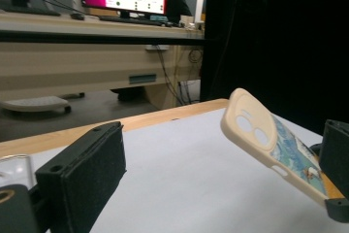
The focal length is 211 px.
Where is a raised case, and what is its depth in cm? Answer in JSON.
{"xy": [270, 146], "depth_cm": 20.1}
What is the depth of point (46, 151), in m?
0.347
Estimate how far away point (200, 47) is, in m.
1.751
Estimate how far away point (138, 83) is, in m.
1.565
